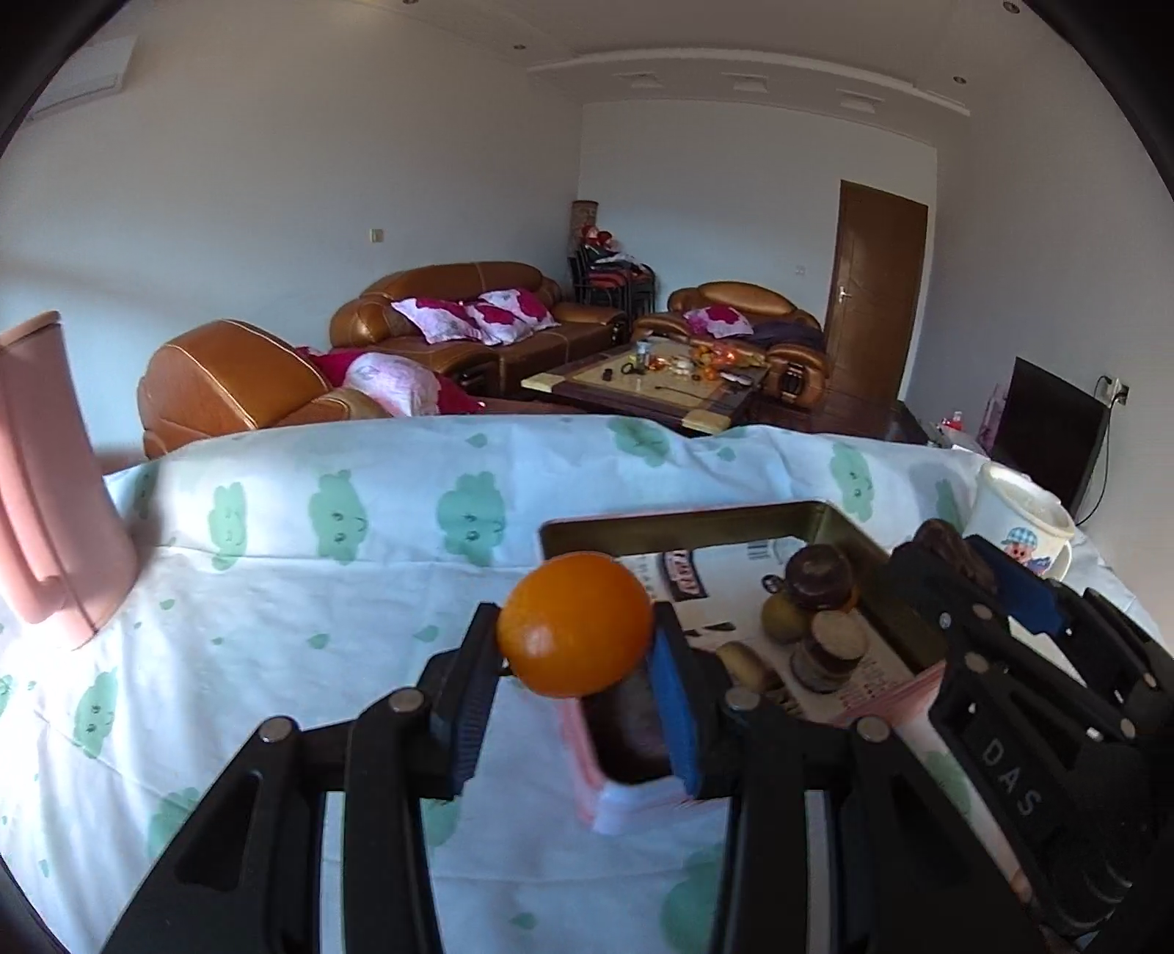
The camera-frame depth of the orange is 0.097 metres.
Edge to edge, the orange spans 0.037 metres.
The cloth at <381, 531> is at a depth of 0.273 metres.
